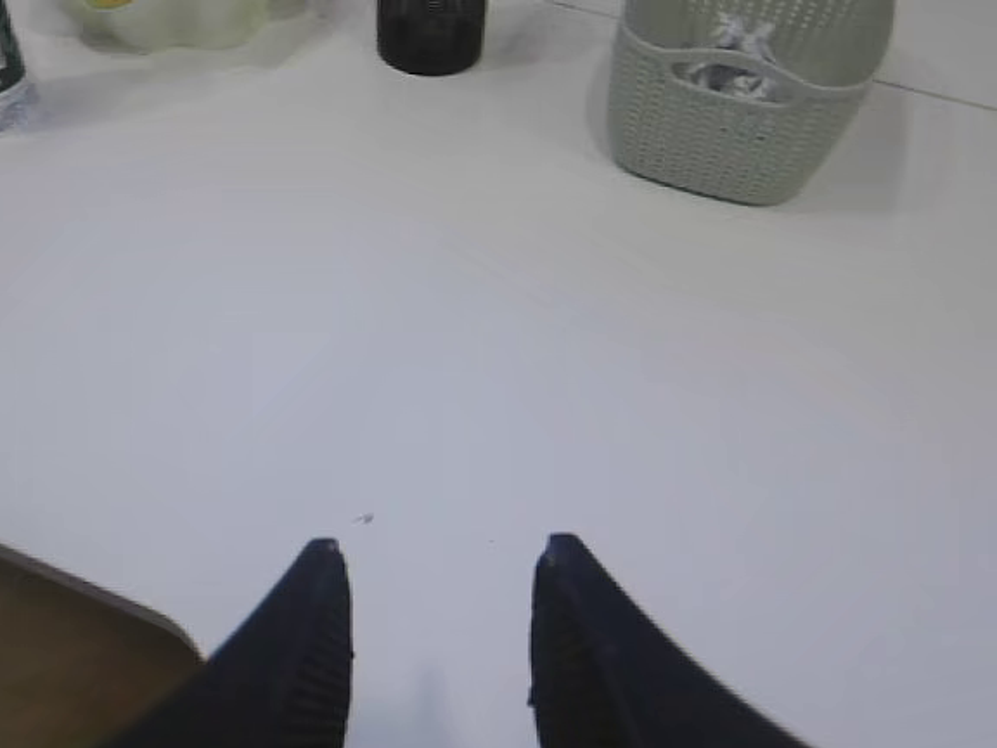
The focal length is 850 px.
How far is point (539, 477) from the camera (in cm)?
39.7
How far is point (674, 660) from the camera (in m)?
0.085
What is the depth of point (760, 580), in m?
0.367
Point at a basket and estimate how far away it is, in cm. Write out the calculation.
Position in the image: (736, 104)
Endpoints: (608, 103), (862, 103)
Size in the image = 862 - 608 = 254 px
Actual size ≈ 14.1 cm
Depth = focal length * actual size / size in the image = 850 * 14.1 / 254 = 47.2 cm
